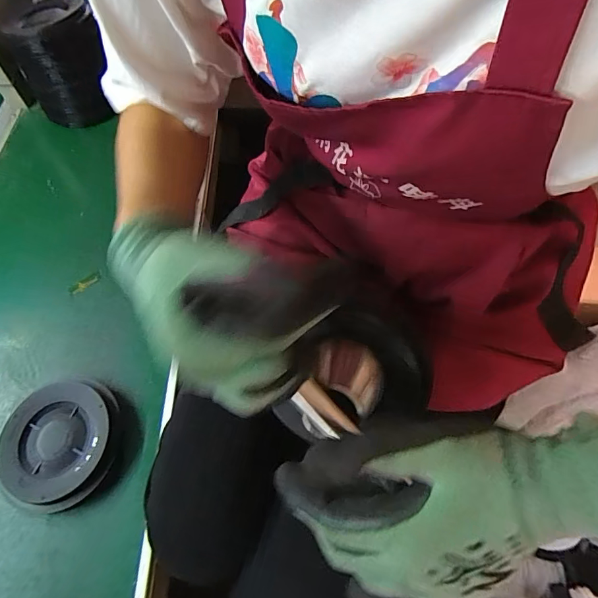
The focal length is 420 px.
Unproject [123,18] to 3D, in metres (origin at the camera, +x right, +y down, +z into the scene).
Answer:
(-0.121, -0.193, 0.263)

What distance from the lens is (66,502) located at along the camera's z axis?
40.4 centimetres

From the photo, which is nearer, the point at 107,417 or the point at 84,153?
the point at 107,417

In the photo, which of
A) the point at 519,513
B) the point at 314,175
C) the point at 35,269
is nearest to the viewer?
the point at 519,513

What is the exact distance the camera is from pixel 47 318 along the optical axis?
514 mm

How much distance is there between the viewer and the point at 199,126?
1.134ft

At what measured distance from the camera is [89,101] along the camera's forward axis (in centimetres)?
64.4

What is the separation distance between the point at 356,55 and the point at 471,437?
0.672 ft

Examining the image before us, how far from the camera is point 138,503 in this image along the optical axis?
42.1 centimetres

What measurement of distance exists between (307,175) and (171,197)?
174 millimetres

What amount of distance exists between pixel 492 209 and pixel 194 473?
0.332 meters

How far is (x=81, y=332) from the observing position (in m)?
0.497

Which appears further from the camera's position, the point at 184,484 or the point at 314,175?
the point at 314,175

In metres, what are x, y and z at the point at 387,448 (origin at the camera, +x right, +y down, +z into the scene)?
(0.042, 0.071, 0.223)

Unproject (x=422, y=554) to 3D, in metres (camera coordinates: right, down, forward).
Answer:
(0.061, 0.126, 0.235)

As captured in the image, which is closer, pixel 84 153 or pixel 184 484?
pixel 184 484

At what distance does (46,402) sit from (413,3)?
1.565 feet

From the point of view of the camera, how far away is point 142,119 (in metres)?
0.335

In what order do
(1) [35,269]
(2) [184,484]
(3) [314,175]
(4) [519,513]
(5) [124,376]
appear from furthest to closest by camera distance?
(1) [35,269] → (5) [124,376] → (3) [314,175] → (2) [184,484] → (4) [519,513]

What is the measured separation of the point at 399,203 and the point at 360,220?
0.060 m

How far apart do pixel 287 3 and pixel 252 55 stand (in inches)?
1.73

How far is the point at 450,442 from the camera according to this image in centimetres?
22.3

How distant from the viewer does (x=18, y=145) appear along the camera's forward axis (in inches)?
24.96
